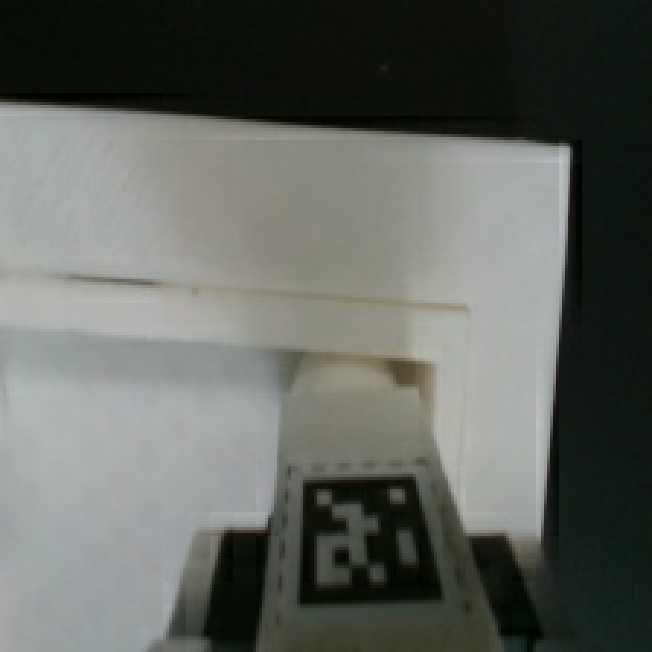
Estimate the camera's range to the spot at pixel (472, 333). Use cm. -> 10.2 cm
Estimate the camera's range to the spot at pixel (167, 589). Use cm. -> 14.2 cm
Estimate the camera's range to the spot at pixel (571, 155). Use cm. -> 12.5 cm
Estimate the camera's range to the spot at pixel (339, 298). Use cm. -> 10.2 cm
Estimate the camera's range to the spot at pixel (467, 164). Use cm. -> 9.7 cm
